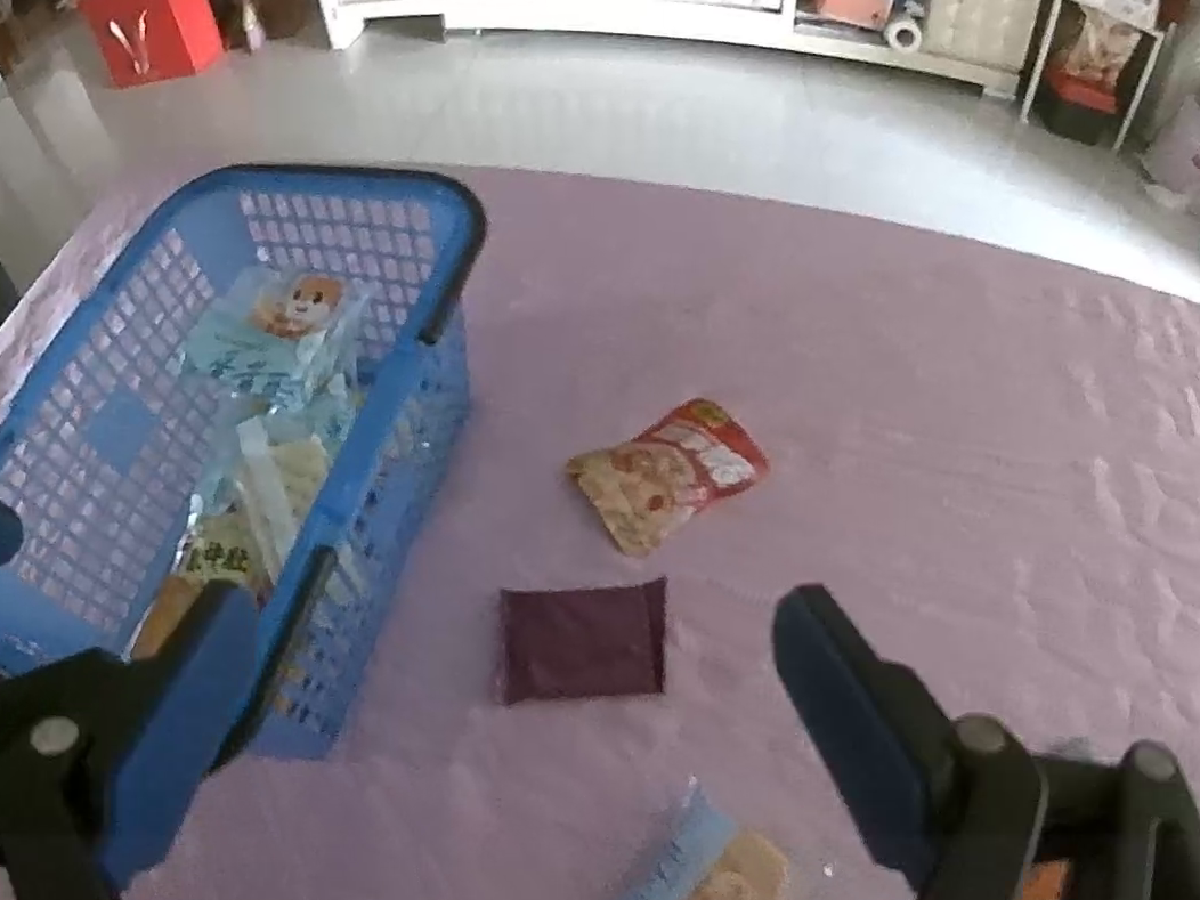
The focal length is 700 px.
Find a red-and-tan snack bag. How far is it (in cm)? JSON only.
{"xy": [667, 469], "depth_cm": 32.0}
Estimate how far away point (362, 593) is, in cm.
26.6
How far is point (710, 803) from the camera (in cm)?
22.5
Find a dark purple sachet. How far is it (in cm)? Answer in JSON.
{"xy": [582, 641], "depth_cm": 28.1}
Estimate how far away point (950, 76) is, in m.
1.28
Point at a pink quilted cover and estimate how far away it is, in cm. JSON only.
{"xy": [970, 442], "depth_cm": 31.7}
